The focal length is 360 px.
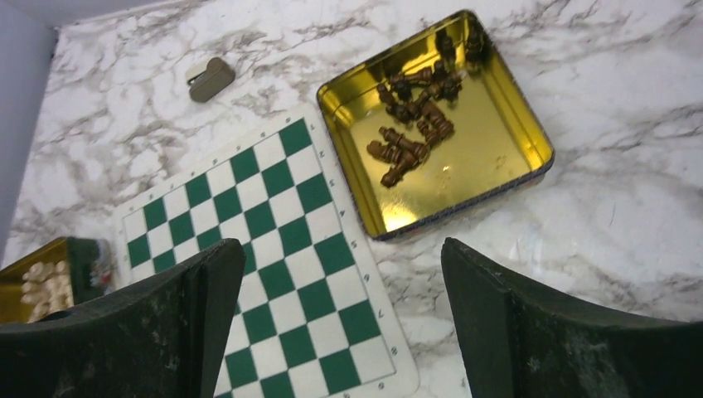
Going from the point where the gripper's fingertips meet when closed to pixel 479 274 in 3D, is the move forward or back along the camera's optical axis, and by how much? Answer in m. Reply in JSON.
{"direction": "back", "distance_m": 0.048}

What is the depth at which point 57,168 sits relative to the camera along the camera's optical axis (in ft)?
1.853

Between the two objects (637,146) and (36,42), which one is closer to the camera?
(637,146)

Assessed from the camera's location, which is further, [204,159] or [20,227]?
[20,227]

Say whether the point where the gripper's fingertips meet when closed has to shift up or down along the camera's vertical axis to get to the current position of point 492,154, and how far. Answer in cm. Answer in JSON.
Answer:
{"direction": "up", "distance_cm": 6.4}

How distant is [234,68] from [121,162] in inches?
8.60

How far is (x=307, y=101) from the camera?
0.433 metres

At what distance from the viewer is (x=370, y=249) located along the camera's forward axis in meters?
0.374

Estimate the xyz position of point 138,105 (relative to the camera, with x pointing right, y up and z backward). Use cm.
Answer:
(-32.0, 14.2, -53.0)

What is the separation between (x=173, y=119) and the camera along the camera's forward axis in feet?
1.642

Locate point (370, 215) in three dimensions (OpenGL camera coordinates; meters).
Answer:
(0.017, -0.014, -0.365)

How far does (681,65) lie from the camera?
0.314 m

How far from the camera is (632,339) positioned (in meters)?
0.045

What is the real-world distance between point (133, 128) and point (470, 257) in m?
0.559

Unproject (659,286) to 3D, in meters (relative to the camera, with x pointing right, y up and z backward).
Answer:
(0.250, -0.070, -0.290)

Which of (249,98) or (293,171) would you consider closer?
(293,171)

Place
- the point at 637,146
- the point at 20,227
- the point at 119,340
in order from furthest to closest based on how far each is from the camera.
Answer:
the point at 20,227
the point at 637,146
the point at 119,340

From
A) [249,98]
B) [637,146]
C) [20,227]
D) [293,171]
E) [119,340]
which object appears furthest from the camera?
[20,227]

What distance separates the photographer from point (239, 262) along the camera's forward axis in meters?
0.141

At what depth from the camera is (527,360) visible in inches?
2.90

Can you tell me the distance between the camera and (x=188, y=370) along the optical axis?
0.323 ft

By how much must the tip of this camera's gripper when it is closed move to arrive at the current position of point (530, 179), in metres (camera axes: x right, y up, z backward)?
(0.155, 0.037, -0.152)

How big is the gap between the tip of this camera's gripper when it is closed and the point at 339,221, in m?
0.240

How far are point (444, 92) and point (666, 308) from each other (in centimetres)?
26.7

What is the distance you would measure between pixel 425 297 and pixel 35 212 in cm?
61.6

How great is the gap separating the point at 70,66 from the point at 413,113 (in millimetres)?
608

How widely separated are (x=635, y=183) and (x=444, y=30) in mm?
220
